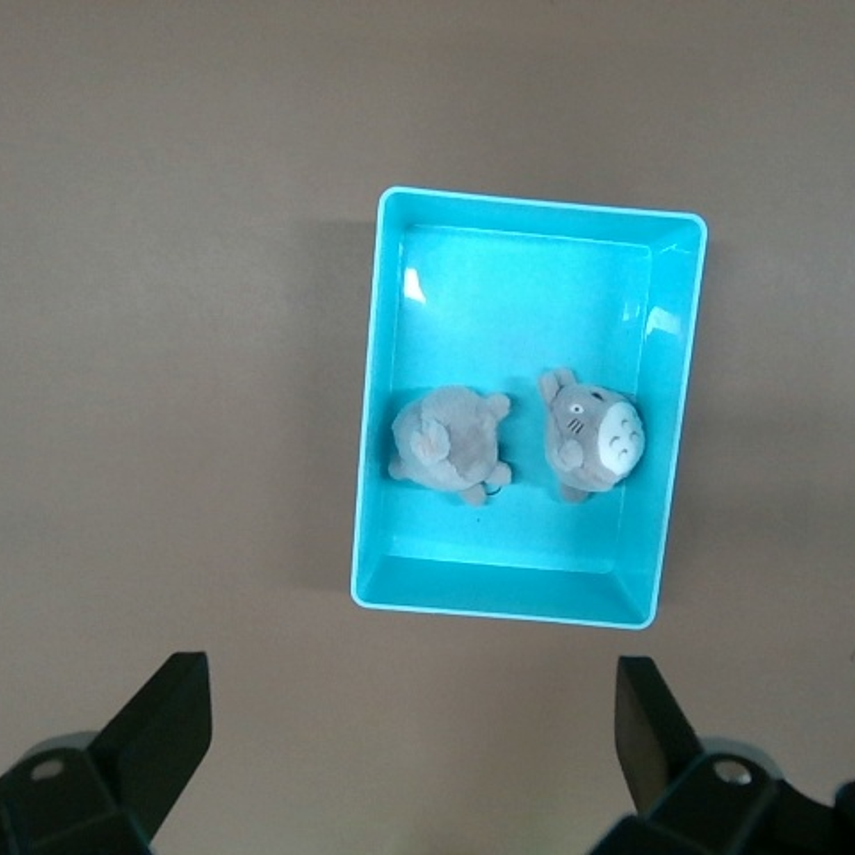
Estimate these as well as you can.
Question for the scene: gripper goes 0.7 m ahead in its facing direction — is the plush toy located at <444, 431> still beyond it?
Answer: No
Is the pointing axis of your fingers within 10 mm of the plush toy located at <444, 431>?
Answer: No
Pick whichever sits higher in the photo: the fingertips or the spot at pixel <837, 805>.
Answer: The fingertips
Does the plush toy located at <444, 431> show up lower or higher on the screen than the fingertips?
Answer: Higher
